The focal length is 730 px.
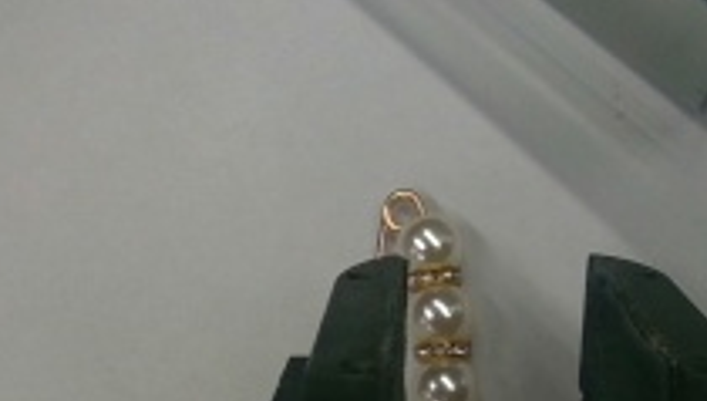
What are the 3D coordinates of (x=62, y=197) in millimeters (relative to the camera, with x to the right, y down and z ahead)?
(-61, 0, 162)

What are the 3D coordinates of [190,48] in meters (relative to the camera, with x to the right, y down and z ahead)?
(-0.034, -0.032, 0.164)

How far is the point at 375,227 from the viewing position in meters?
0.140

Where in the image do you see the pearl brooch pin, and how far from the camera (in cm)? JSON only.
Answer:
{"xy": [435, 375], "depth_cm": 12.1}

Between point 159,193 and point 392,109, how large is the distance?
0.051m

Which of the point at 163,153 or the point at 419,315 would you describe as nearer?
the point at 419,315

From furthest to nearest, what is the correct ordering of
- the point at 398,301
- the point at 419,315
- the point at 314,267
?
1. the point at 314,267
2. the point at 419,315
3. the point at 398,301

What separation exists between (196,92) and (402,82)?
44 mm

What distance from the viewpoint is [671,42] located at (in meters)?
0.103

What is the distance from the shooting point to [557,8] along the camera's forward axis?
13.5 cm

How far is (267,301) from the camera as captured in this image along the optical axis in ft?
0.465

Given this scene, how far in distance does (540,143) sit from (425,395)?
51mm

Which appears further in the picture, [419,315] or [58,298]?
[58,298]

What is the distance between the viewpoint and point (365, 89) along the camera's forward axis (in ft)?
0.489

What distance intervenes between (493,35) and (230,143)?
2.24 inches

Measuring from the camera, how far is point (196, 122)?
6.21 inches

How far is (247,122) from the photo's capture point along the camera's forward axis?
0.507ft

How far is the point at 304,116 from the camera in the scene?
0.496 ft
